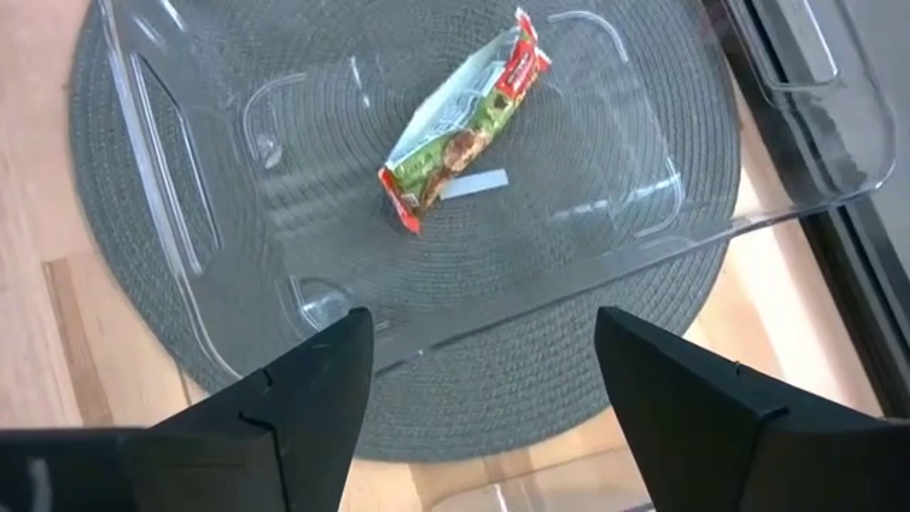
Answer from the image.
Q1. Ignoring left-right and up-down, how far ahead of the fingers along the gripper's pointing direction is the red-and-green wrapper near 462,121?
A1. 0.143 meters.

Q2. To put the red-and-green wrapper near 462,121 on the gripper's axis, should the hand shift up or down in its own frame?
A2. Up.

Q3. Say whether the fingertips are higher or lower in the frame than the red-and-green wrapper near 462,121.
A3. Lower.

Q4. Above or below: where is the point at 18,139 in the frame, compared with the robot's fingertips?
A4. Above.

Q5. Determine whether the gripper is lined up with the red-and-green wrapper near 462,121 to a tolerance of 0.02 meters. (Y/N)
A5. N.

